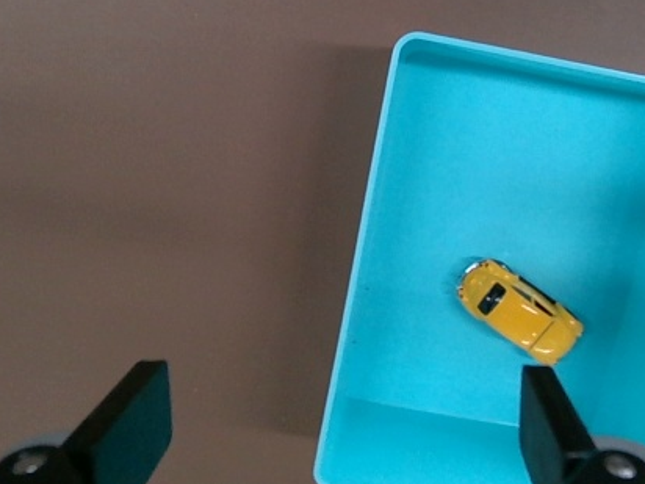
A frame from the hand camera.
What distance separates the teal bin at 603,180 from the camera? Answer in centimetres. Around 47.9 centimetres.
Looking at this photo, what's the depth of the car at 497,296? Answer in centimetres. 46.4 centimetres or so.
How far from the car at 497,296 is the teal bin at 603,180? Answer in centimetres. I'd say 12.5 centimetres.
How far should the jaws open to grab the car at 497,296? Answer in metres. About 0.044 metres across.
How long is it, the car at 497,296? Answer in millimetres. About 100 millimetres, I think.
